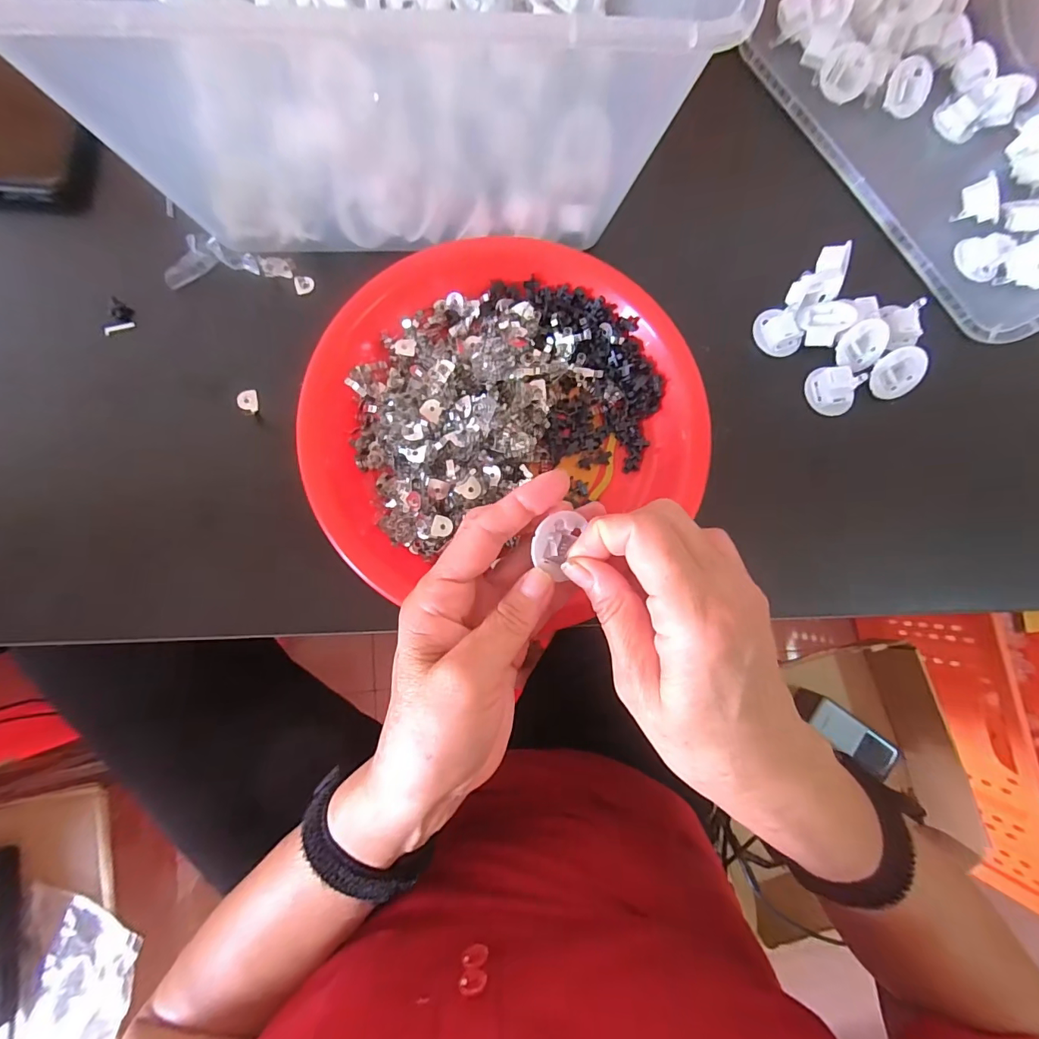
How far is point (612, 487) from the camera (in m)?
0.266
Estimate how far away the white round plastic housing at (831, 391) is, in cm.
30.1
